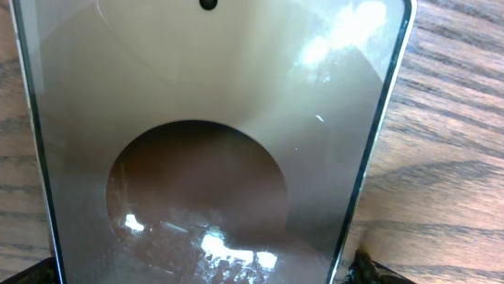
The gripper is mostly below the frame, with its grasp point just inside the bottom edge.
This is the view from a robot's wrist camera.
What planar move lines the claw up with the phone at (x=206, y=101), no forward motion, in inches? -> 0.0 inches left, 2.2 inches up
